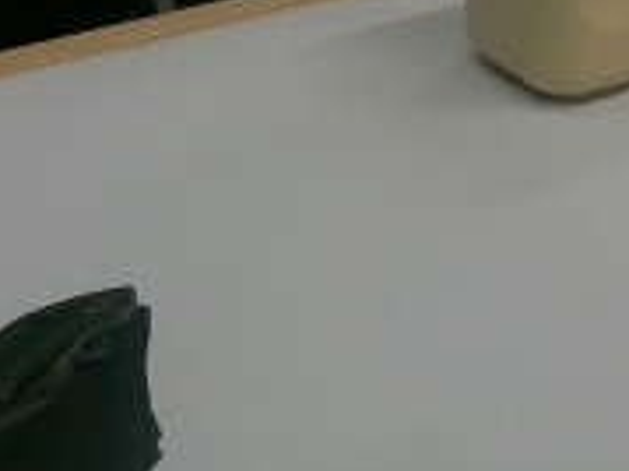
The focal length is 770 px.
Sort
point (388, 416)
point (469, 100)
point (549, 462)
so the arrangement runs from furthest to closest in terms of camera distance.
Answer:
point (469, 100), point (388, 416), point (549, 462)

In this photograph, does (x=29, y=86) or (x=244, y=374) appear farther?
(x=29, y=86)

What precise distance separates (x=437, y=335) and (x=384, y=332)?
0.015 metres

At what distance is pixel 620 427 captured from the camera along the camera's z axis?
176mm

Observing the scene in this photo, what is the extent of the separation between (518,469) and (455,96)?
7.65 inches

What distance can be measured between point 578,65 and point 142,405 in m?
0.254

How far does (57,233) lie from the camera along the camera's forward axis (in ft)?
0.944

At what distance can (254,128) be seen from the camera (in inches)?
13.00

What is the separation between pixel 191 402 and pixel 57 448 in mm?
138

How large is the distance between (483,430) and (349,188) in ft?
0.402

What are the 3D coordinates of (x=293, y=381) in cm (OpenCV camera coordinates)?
(-0.5, 4.0, 21.0)

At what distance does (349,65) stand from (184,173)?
0.106 m

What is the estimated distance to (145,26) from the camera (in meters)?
0.504

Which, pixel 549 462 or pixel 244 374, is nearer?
pixel 549 462

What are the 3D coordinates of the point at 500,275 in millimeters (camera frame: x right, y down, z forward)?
(57, 12, 230)

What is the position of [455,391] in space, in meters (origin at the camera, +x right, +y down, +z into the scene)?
(0.037, 0.041, 0.196)

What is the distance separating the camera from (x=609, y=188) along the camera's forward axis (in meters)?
0.258

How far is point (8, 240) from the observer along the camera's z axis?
288 mm

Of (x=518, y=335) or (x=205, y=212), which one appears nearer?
(x=518, y=335)

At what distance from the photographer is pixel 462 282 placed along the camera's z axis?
230 mm

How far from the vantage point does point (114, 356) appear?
0.083m

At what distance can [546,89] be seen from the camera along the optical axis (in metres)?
0.306

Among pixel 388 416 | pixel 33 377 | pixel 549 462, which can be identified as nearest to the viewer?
pixel 33 377
